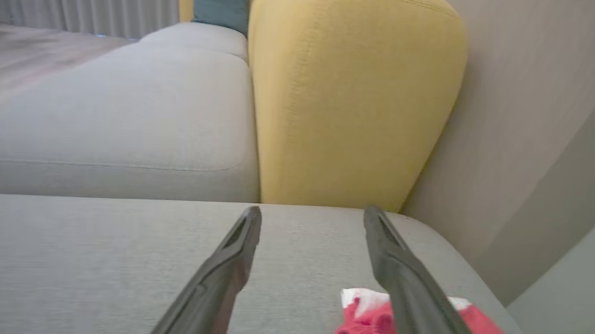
In this image, the depth of the point at (312, 66) is roughly 37.3 centimeters.
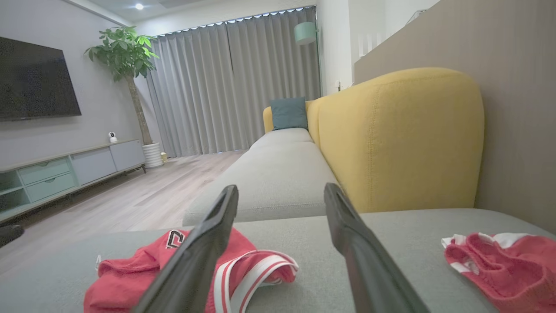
In this image, the depth of the point at (453, 138) is roughly 50.6 centimeters.
